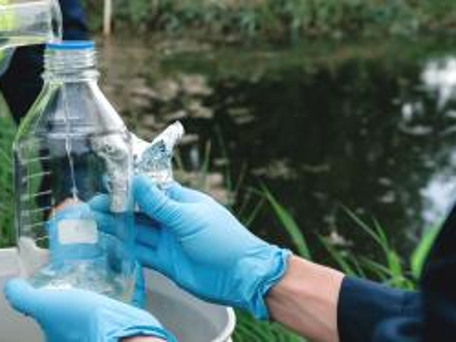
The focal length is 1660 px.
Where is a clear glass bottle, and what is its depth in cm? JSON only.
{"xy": [74, 181], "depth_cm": 152.8}
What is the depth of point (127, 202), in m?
1.443
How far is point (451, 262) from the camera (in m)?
1.070
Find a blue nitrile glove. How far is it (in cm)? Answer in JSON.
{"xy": [204, 247], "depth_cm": 139.1}
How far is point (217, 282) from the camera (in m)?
1.401
